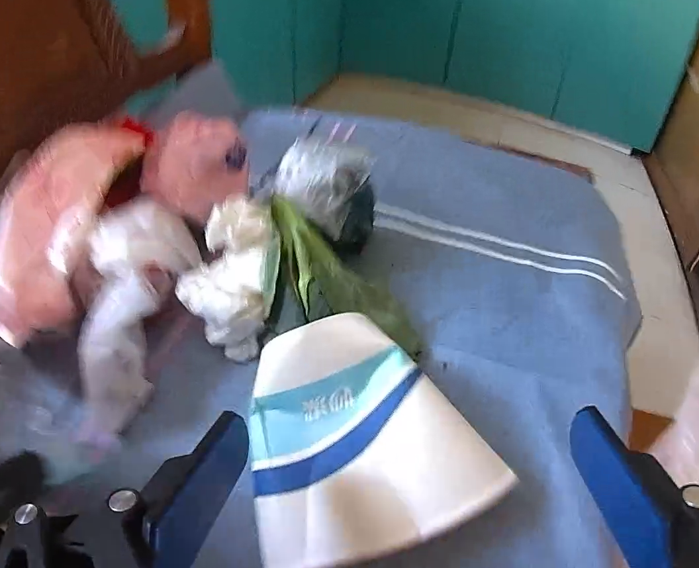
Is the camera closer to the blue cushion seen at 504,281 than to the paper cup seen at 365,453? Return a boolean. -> false
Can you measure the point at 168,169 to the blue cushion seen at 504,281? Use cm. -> approximately 20 centimetres
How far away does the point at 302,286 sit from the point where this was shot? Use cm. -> approximately 17 centimetres
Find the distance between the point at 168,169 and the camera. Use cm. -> approximately 21 centimetres
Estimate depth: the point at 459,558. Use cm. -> approximately 12 centimetres
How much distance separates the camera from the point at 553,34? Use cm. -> approximately 108 centimetres
